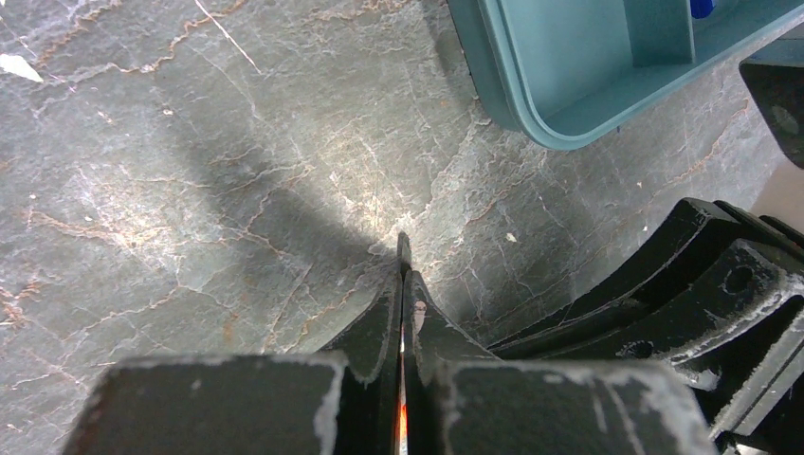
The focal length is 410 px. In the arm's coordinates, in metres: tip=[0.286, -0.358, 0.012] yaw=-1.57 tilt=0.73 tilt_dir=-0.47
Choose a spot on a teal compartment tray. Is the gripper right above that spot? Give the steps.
Teal compartment tray: at (576, 61)
Going straight down, the gripper lands at: (399, 276)
Offset right in the image ≈ 0.071 m
Offset up in the image ≈ 0.079 m
Image right, in the arm's axes = (cos(yaw), sin(yaw)) = (cos(-1.57), sin(-1.57)) = (0.001, -1.000)
Image up, in the arm's axes = (-sin(yaw), cos(yaw)) = (1.000, 0.001)
Move = offset right · image right + offset up · image up = 0.071 · (0.001, -1.000) + 0.079 · (1.000, 0.001) = (0.079, -0.071) m
Target = tip + move = (0.286, -0.358) + (0.079, -0.071) = (0.365, -0.429) m
Distance to move = √(0.079² + (-0.071)²) = 0.106 m
Lined up (within 0.02 m)? 0.106 ≥ 0.02, so no
